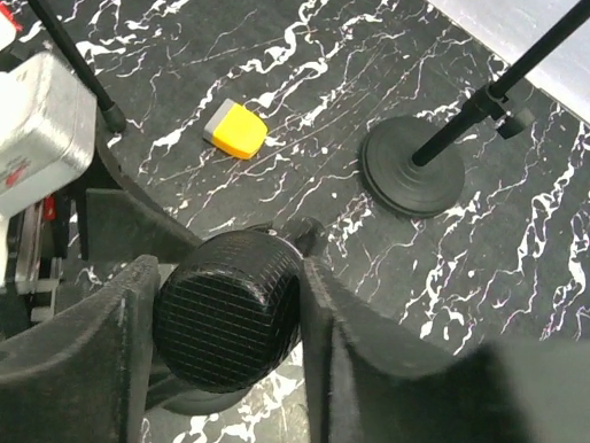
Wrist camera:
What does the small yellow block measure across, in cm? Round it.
About 5 cm.

